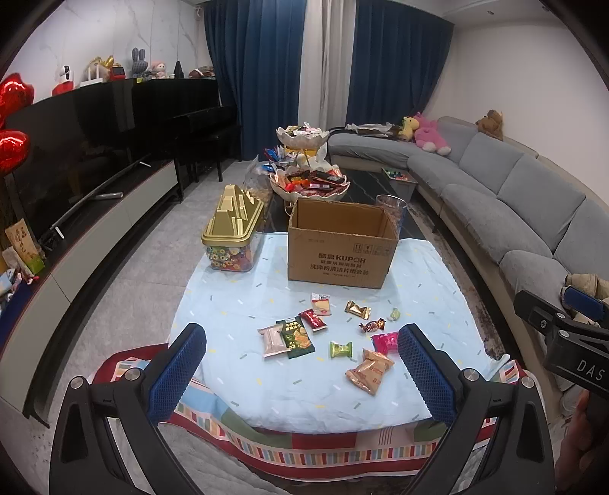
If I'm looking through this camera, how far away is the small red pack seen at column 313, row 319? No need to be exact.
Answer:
around 18 inches
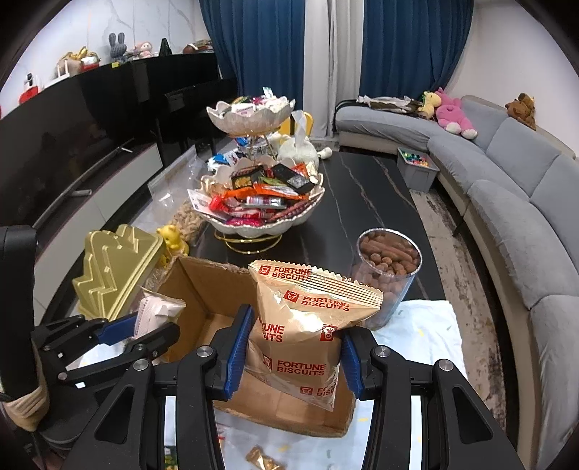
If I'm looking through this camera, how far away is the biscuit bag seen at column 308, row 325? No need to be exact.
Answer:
around 4 inches
